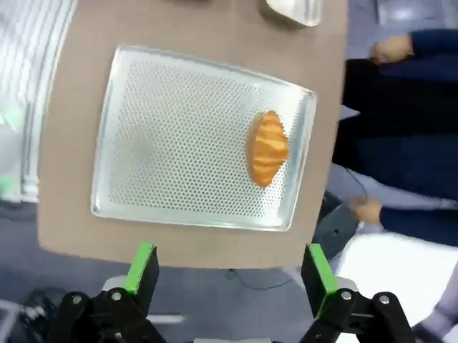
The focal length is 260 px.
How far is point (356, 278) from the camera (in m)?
0.701
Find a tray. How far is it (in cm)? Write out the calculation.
Position in the image: (165, 143)
Opposite edges: (187, 225), (217, 64)
Apparent size = √((217 - 187)² + (225 - 64)²) = 164 px
Physical size ≈ 30.8 cm
Distance = focal length × physical size / apparent size = 260 × 30.8 / 164 = 48.8 cm
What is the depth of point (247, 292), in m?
1.651
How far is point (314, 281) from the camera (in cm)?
10.9
